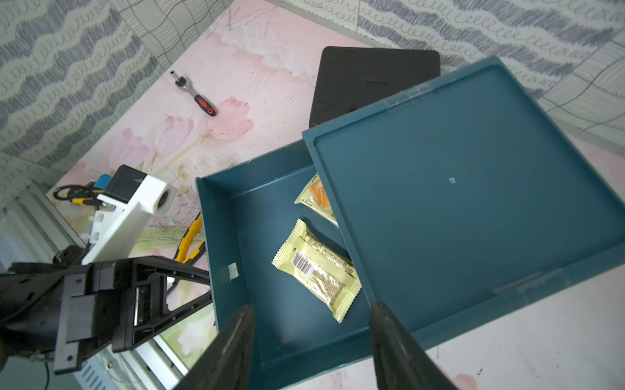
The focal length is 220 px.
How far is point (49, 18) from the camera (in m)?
0.402
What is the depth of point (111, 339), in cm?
17.6
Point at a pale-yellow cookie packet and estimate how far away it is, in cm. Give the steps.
Position in the image: (322, 270)
Endpoints: (286, 241), (353, 300)
Apparent size = √((353 − 286)² + (300 − 241)²) = 89 px
Actual size ≈ 9.3 cm
Distance = focal length × actual size / apparent size = 220 × 9.3 / 89 = 23.0 cm
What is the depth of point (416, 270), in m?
0.164
